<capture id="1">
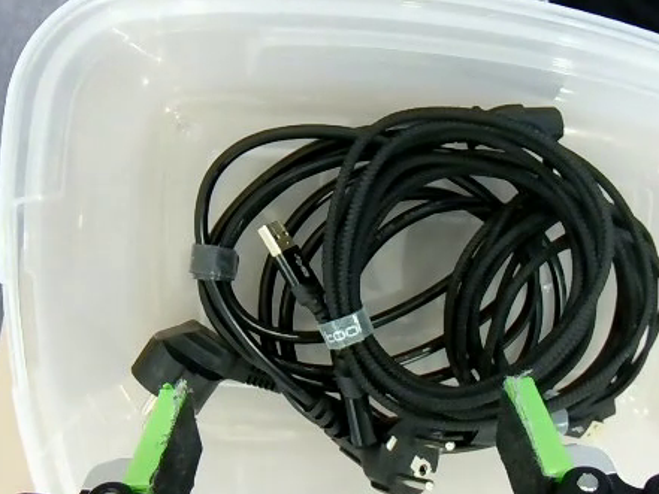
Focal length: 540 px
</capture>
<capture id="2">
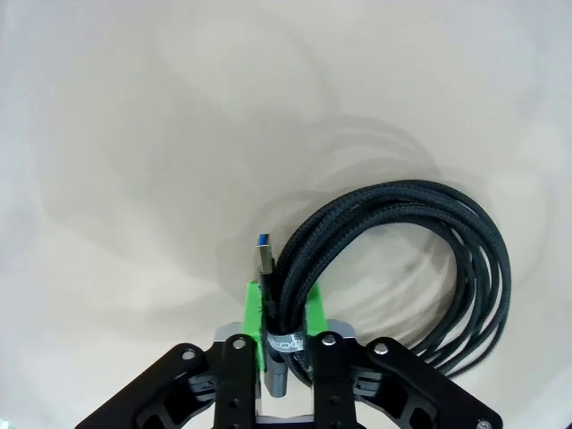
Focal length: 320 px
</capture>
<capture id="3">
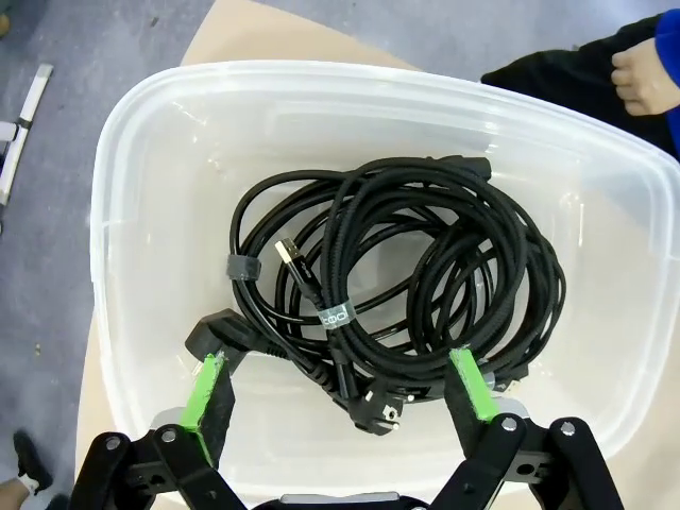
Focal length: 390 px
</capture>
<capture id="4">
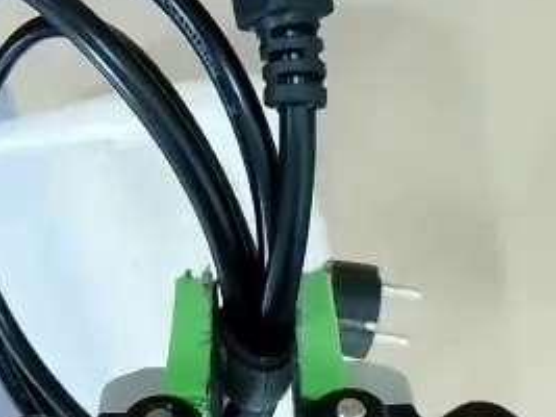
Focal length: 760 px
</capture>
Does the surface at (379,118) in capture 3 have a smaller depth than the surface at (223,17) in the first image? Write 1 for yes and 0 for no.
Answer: 0
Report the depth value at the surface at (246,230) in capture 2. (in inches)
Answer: 5.6
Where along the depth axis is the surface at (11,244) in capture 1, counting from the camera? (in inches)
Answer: 5.6
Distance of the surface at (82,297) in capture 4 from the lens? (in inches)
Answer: 20.6
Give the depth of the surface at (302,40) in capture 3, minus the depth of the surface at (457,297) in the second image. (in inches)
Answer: 3.1
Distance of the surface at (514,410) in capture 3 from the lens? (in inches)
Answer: 4.0
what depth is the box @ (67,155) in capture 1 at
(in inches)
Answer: 6.6
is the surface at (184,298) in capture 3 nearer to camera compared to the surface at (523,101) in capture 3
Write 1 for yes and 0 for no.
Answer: 0
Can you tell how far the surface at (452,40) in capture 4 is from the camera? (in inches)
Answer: 15.6
